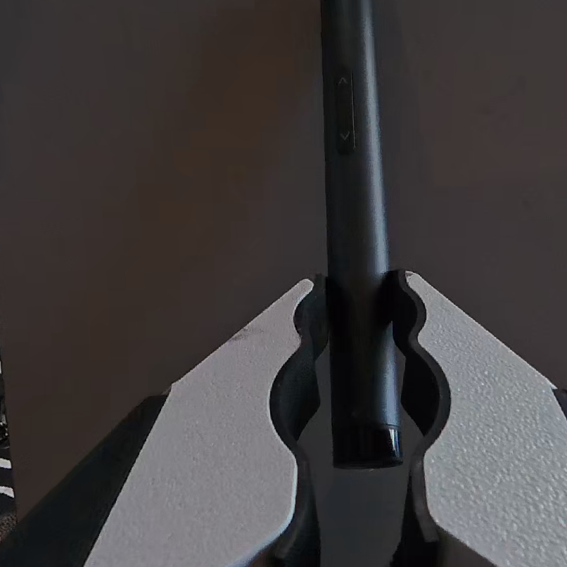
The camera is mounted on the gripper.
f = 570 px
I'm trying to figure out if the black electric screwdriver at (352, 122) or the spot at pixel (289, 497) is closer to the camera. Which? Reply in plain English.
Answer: Of the black electric screwdriver at (352, 122) and the spot at pixel (289, 497), the shallower in depth is the spot at pixel (289, 497).
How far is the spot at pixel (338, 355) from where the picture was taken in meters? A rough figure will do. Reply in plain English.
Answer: Measured from the camera, the spot at pixel (338, 355) is 0.14 m away.
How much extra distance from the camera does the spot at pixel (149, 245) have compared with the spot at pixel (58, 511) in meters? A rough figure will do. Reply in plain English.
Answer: From the viewpoint, the spot at pixel (149, 245) is farther than the spot at pixel (58, 511) by approximately 0.10 m.
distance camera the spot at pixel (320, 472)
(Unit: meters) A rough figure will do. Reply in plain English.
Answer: The z-distance from the camera to the spot at pixel (320, 472) is 0.16 m.
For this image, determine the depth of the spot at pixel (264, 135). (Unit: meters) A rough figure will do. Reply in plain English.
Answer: The estimated depth of the spot at pixel (264, 135) from the camera is 0.19 m.
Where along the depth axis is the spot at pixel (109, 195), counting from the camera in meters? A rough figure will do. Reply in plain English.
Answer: The spot at pixel (109, 195) is at a depth of 0.18 m.
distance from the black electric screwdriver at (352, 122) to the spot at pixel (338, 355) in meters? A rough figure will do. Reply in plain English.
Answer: Taking depth into account, the black electric screwdriver at (352, 122) and the spot at pixel (338, 355) are 0.07 m apart.
